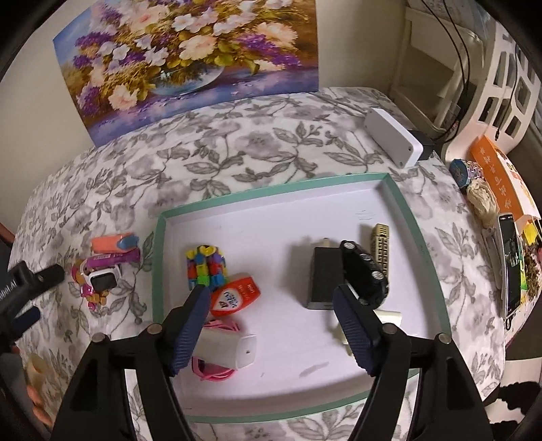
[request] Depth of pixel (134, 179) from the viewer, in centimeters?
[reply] 29 cm
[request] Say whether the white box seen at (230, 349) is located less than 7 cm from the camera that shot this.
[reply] no
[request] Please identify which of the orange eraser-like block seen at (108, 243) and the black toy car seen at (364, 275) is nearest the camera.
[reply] the black toy car
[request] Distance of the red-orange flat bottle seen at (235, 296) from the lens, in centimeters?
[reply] 18 cm
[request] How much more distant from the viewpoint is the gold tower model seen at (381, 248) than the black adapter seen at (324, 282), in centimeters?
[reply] 3 cm
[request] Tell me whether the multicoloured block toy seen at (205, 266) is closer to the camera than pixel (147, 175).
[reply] yes
